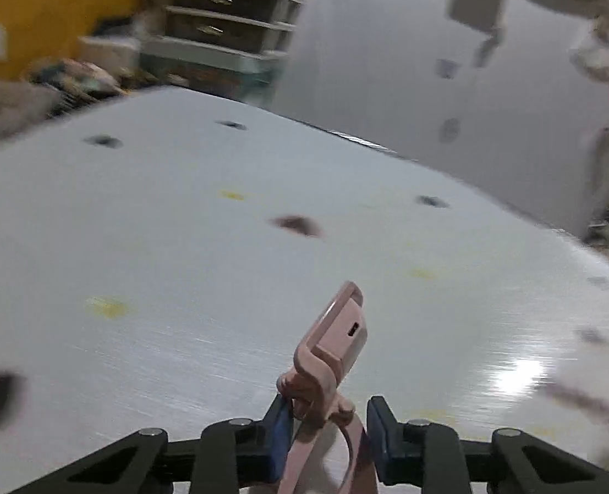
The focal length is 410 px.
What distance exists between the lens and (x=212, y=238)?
0.283m

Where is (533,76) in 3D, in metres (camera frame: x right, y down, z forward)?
(0.663, -0.538, 1.017)

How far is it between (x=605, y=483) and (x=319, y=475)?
12.7cm

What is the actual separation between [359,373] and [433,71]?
1.140 m

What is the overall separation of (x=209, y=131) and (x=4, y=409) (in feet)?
1.244

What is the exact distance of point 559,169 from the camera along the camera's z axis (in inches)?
43.82

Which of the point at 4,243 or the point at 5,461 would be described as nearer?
the point at 5,461

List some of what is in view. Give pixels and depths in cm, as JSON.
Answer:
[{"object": "pink eyelash curler", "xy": [325, 392], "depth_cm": 11.8}]

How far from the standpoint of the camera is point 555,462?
69 mm

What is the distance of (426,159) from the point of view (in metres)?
1.234

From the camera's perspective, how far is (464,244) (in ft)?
1.278

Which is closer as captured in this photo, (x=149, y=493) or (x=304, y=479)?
(x=149, y=493)

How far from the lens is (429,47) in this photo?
108.5 centimetres

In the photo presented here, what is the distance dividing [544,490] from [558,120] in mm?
1310

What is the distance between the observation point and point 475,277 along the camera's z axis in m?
0.341

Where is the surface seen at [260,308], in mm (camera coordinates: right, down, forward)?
(-26, 36, 237)

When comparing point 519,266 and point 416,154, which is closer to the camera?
point 519,266

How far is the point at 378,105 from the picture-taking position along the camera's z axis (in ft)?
3.965
